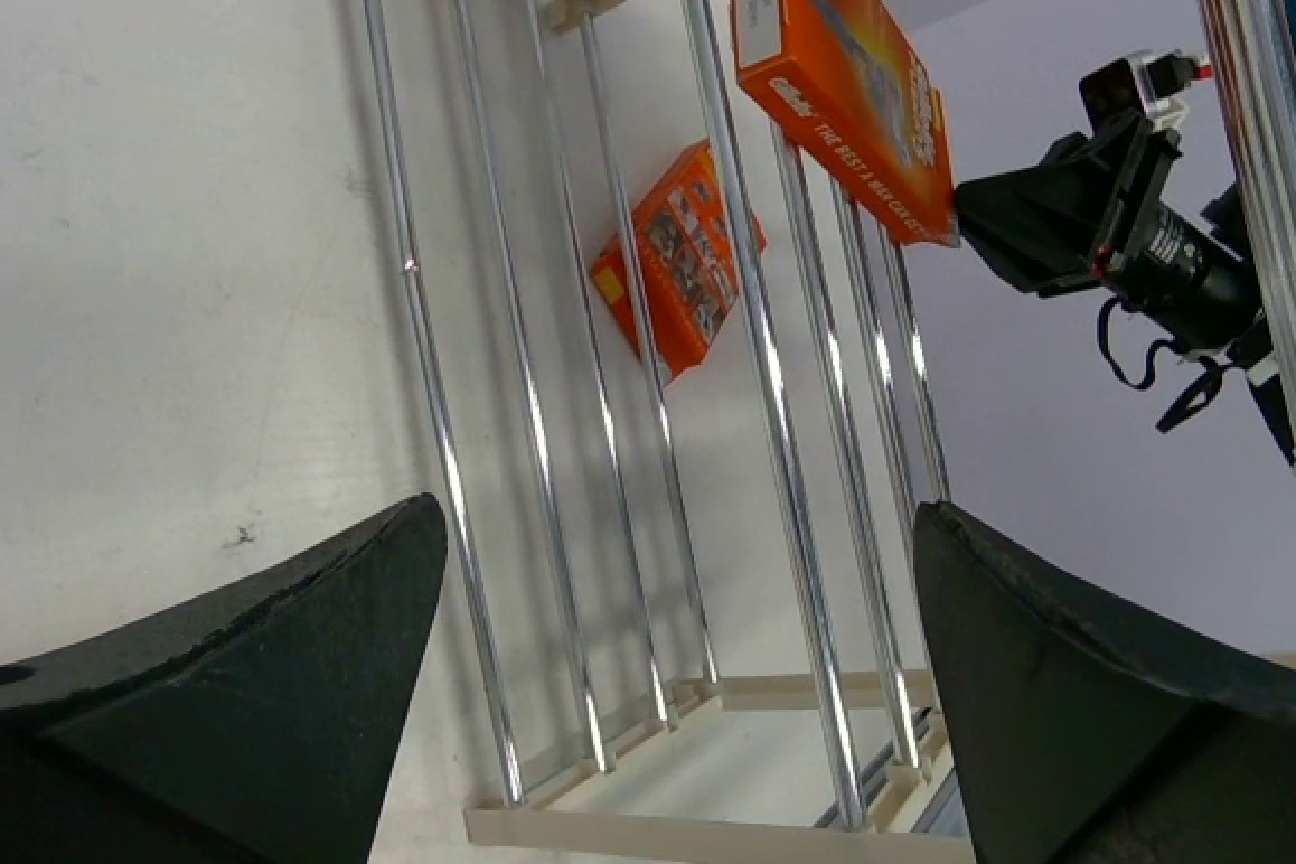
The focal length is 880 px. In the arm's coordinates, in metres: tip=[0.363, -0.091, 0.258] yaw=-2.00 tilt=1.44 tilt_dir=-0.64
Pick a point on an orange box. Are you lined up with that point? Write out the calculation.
Orange box: at (829, 61)
Going straight down, the gripper lands at: (45, 641)
Error right in the image ≈ 0.110 m
Error up in the image ≈ 0.213 m
Image right, in the arm's axes = (cos(yaw), sin(yaw)) = (cos(-2.00), sin(-2.00)) = (-0.416, -0.909)
Image up, in the arm's axes = (-sin(yaw), cos(yaw)) = (0.909, -0.416)
Move = error right × image right + error up × image up = 0.110 × (-0.416, -0.909) + 0.213 × (0.909, -0.416) = (0.148, -0.189) m
Target = tip + move = (0.363, -0.091) + (0.148, -0.189) = (0.511, -0.280) m
Distance to move = √(0.148² + (-0.189)²) = 0.240 m
Lined up (within 0.02 m)? 0.240 ≥ 0.02, so no
